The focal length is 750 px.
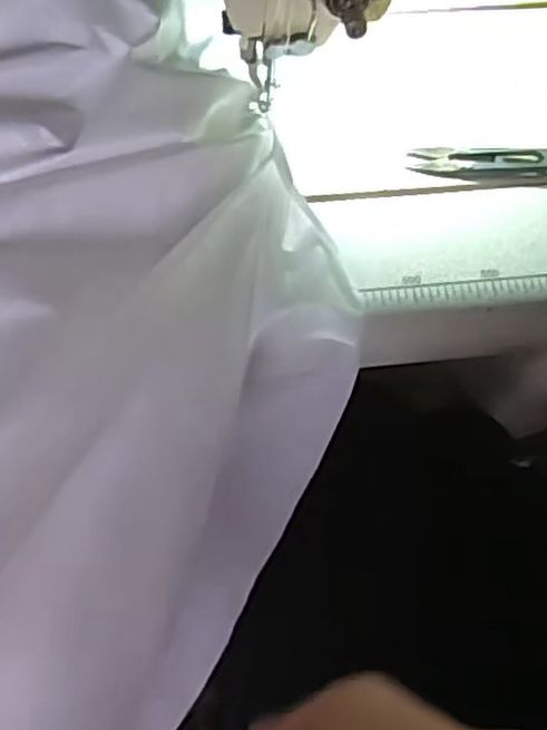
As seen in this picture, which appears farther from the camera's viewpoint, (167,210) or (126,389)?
(167,210)

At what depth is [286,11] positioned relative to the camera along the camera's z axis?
44.3 cm

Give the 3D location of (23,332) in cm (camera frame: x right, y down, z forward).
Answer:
(-11.8, -1.5, 35.4)

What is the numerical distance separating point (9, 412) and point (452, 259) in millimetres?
294

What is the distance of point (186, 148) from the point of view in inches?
18.14

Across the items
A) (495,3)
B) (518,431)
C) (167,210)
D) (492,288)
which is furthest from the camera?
(518,431)

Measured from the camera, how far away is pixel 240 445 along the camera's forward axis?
49.6 cm

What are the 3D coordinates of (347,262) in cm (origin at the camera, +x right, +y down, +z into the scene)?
(4.7, -6.6, 48.0)

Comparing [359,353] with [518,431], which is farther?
[518,431]

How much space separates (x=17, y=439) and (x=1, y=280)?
9.7 centimetres

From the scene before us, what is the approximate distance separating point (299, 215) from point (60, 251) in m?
0.149

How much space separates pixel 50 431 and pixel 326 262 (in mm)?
202

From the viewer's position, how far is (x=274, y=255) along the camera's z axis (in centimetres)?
45.7

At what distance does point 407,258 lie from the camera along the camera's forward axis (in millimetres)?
483

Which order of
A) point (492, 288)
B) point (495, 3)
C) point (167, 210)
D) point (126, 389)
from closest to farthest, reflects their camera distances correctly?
1. point (126, 389)
2. point (167, 210)
3. point (492, 288)
4. point (495, 3)

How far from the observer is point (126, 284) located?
1.266 feet

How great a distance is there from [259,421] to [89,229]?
16.5 centimetres

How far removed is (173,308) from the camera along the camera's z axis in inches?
15.75

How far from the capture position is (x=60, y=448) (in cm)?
34.3

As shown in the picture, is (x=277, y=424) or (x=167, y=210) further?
(x=277, y=424)

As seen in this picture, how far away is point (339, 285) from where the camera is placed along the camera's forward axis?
457 mm

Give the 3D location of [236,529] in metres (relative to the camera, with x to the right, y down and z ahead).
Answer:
(-0.025, 0.111, 0.509)

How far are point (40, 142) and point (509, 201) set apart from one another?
305mm
